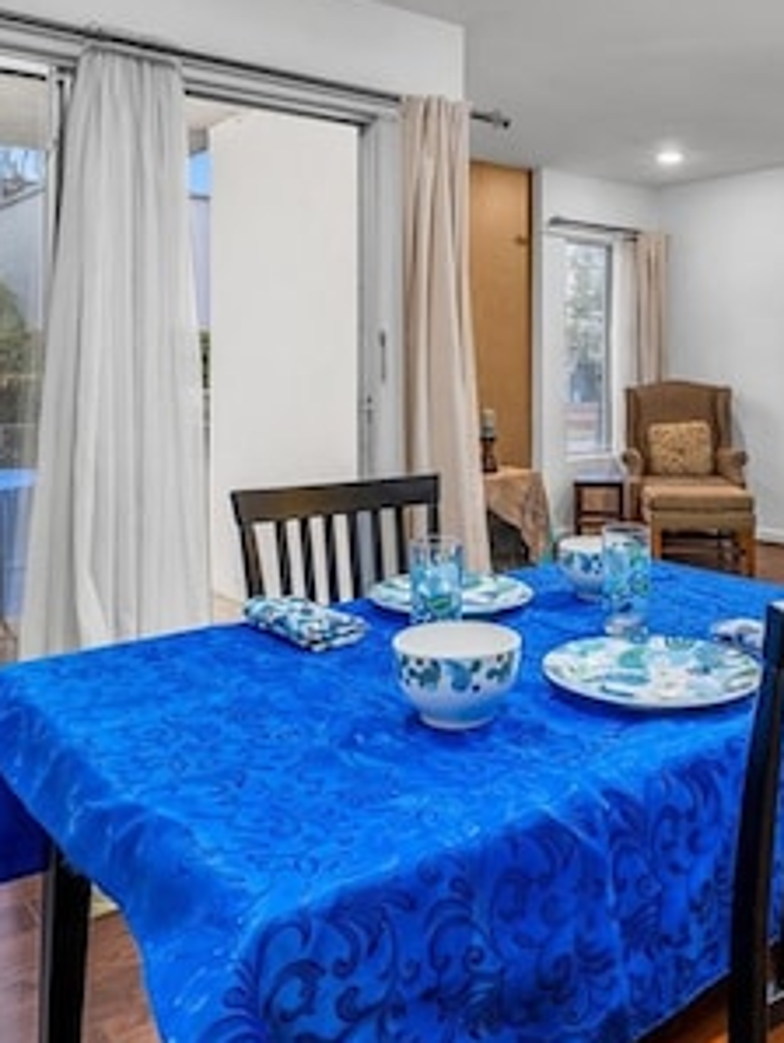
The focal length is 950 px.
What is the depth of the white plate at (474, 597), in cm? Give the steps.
Edge pixels: (364, 594), (533, 594)
True size ≈ 29.9 cm
Size in the image = 533 − 364 = 169 px
Distance = focal length × true size / size in the image = 950 × 29.9 / 169 = 168.1 cm
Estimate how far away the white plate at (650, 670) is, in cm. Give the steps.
Edge pixels: (542, 674), (760, 674)
True size ≈ 29.7 cm
Size in the image = 760 − 542 = 218 px
Distance = focal length × true size / size in the image = 950 × 29.7 / 218 = 129.4 cm
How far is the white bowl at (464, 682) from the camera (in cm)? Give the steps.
Edge pixels: (393, 660), (521, 660)
True size ≈ 15.1 cm
Size in the image = 521 − 393 = 128 px
Distance = focal length × true size / size in the image = 950 × 15.1 / 128 = 112.1 cm
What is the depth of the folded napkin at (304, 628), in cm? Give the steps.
Edge pixels: (243, 608), (362, 638)
True size ≈ 19.8 cm
Size in the image = √((362 − 243)² + (638 − 608)²) = 123 px
Distance = focal length × true size / size in the image = 950 × 19.8 / 123 = 152.9 cm
